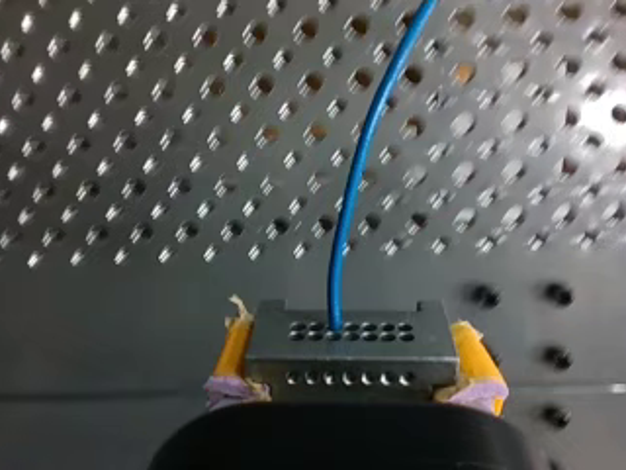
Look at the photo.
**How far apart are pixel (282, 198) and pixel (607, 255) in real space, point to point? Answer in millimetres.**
138 mm.

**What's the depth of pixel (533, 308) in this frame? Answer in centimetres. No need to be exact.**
25 cm.

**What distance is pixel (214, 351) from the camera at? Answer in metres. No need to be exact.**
0.27 m.

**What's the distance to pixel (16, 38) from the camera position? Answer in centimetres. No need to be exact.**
25 cm.

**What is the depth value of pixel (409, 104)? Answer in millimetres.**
234 mm.

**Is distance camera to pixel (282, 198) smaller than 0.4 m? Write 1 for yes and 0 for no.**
1

